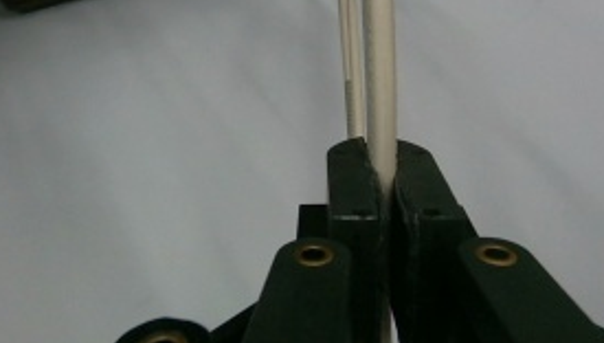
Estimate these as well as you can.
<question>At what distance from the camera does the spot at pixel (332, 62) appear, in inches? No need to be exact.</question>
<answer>12 in</answer>
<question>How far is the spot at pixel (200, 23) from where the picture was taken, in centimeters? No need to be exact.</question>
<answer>34 cm</answer>
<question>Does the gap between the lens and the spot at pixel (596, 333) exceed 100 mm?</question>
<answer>No</answer>
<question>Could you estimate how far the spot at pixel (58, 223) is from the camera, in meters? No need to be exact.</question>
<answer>0.25 m</answer>
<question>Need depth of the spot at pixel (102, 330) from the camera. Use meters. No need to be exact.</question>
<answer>0.22 m</answer>
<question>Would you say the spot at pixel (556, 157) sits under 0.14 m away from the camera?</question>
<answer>No</answer>
